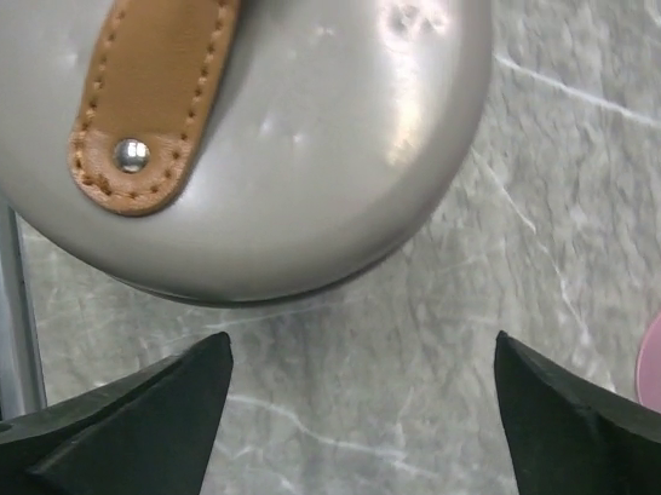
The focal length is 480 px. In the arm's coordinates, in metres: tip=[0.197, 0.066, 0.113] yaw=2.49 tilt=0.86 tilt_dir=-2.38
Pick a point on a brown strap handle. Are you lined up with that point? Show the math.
Brown strap handle: pixel (161, 51)
Going straight down, the gripper lands at: (331, 315)
Error right in the picture ~ -0.041 m
Error up in the picture ~ 0.059 m
Picture right, in the arm's axes = (cos(yaw), sin(yaw)) = (cos(2.49), sin(2.49)) = (-0.795, 0.606)
Picture up, in the arm's axes = (-sin(yaw), cos(yaw)) = (-0.606, -0.795)
Move = error right * picture right + error up * picture up = -0.041 * (-0.795, 0.606) + 0.059 * (-0.606, -0.795) = (-0.003, -0.072) m
Goal = tip + move = (0.197, 0.066) + (-0.003, -0.072) = (0.194, -0.006) m
Length of the move = sqrt((-0.003)**2 + (-0.072)**2) = 0.072 m
Lined up (within 0.02 m)? 0.072 >= 0.02, so no
